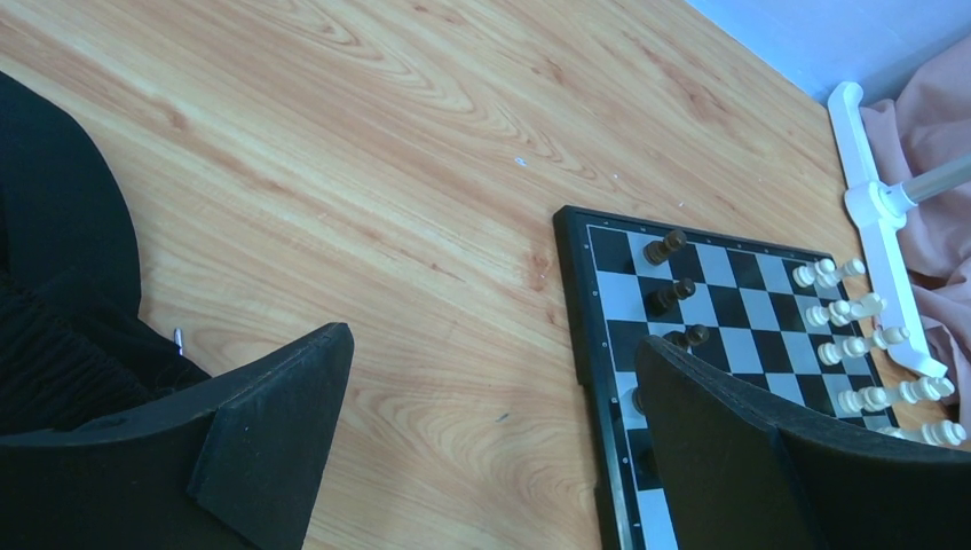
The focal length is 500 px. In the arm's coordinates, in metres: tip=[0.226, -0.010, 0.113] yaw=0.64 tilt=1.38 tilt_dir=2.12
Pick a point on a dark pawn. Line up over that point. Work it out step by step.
Dark pawn: at (658, 251)
Going straight down, the gripper lands at: (399, 414)
Error right in the picture ≈ 0.152 m
Error up in the picture ≈ 0.117 m
Picture right, in the arm's axes = (cos(yaw), sin(yaw)) = (cos(0.64), sin(0.64)) = (0.802, 0.597)
Picture up, in the arm's axes = (-sin(yaw), cos(yaw)) = (-0.597, 0.802)
Move = error right × picture right + error up × picture up = 0.152 × (0.802, 0.597) + 0.117 × (-0.597, 0.802) = (0.052, 0.185) m
Goal = tip + move = (0.226, -0.010) + (0.052, 0.185) = (0.278, 0.175) m
Distance to move = √(0.052² + 0.185²) = 0.192 m
Lined up to begin with (within 0.02 m)? 0.192 ≥ 0.02, so no
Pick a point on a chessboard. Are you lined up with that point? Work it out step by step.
Chessboard: at (750, 303)
Going straight down, the gripper lands at: (399, 414)
Error right in the picture ≈ 0.244 m
Error up in the picture ≈ 0.104 m
Picture right, in the arm's axes = (cos(yaw), sin(yaw)) = (cos(0.64), sin(0.64)) = (0.802, 0.597)
Picture up, in the arm's axes = (-sin(yaw), cos(yaw)) = (-0.597, 0.802)
Move = error right × picture right + error up × picture up = 0.244 × (0.802, 0.597) + 0.104 × (-0.597, 0.802) = (0.134, 0.229) m
Goal = tip + move = (0.226, -0.010) + (0.134, 0.229) = (0.360, 0.219) m
Distance to move = √(0.134² + 0.229²) = 0.265 m
Lined up (within 0.02 m)? 0.265 ≥ 0.02, so no
